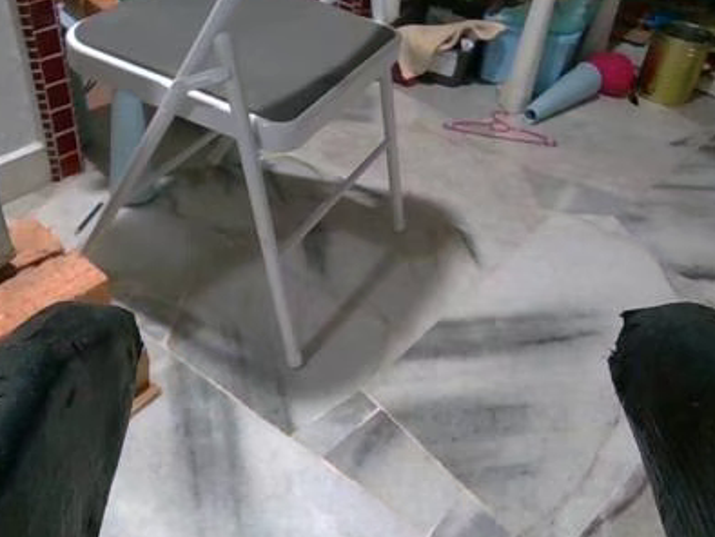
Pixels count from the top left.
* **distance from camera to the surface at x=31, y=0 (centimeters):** 113
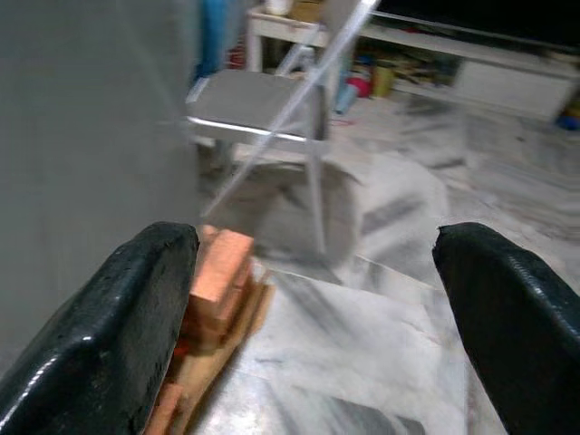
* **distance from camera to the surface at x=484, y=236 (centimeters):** 8
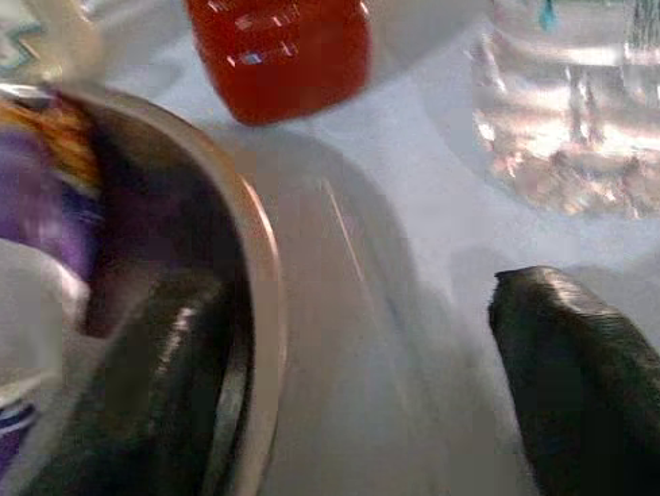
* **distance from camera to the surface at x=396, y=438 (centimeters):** 10
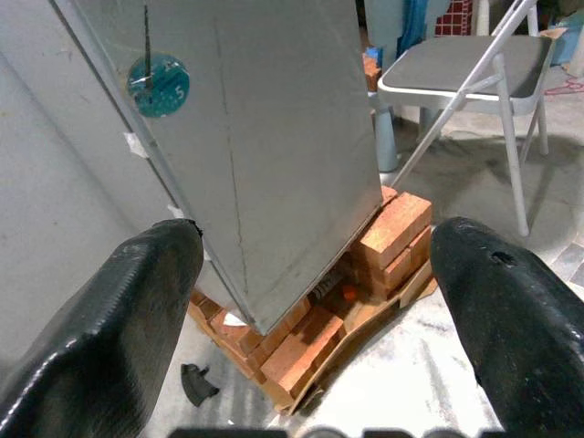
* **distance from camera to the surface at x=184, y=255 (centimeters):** 9
